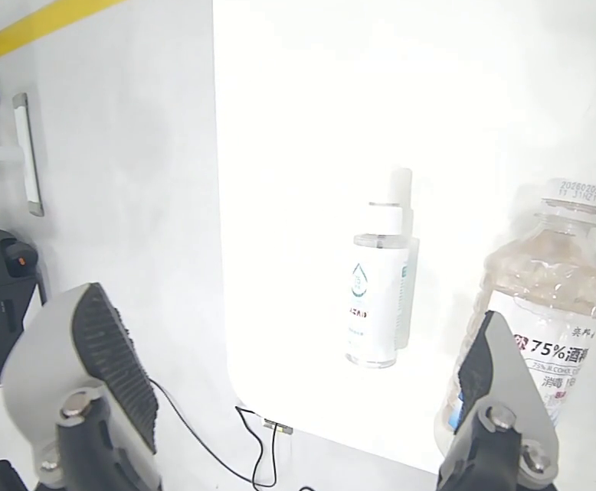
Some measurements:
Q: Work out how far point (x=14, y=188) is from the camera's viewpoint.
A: I'd say 163.5 cm.
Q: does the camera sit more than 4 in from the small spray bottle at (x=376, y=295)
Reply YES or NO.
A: YES
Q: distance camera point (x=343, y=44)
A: Somewhere near 27.9 cm.
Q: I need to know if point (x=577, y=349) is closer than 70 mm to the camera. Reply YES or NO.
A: NO
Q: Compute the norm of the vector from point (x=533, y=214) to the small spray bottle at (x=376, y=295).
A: About 11.1 cm.
